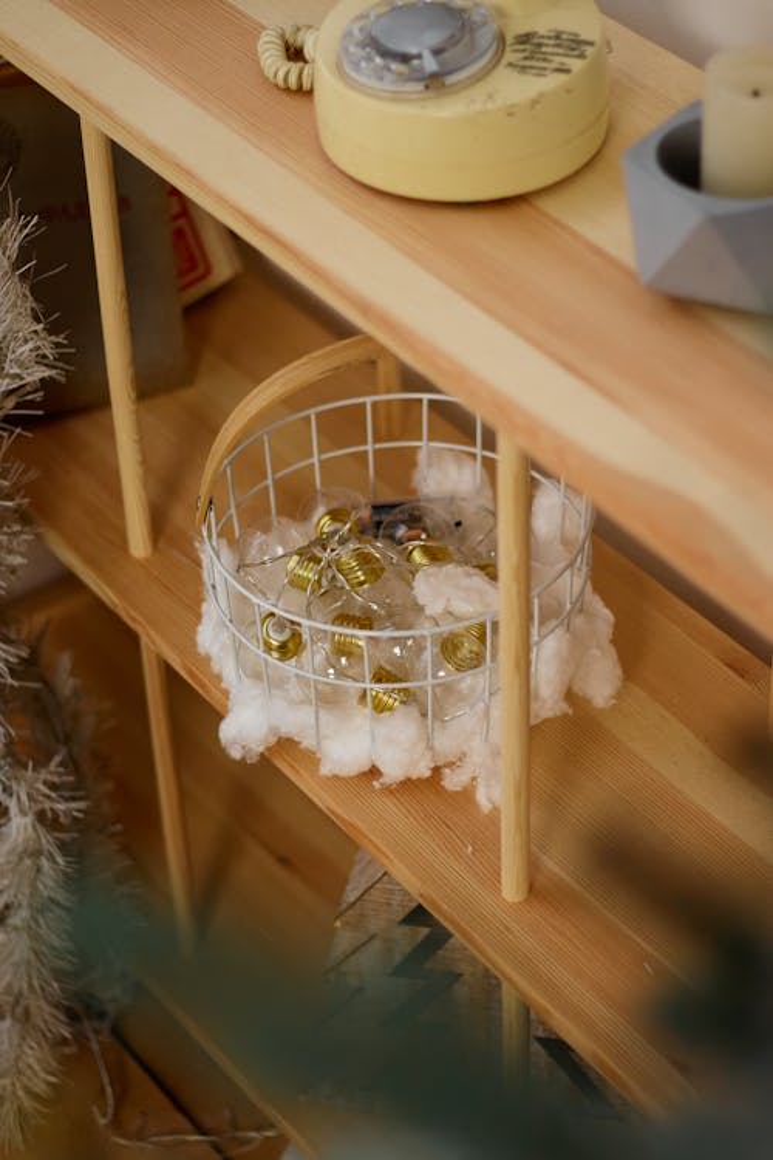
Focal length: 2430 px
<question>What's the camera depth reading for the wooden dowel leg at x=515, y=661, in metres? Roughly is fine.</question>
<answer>1.4 m</answer>
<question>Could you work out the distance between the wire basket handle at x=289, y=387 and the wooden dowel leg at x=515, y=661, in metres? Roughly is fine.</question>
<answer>0.3 m</answer>
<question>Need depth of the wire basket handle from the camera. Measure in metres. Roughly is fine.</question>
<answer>1.5 m</answer>
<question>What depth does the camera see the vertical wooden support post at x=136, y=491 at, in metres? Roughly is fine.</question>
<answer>1.7 m</answer>
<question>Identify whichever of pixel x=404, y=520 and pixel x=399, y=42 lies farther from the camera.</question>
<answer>Pixel x=404, y=520</answer>
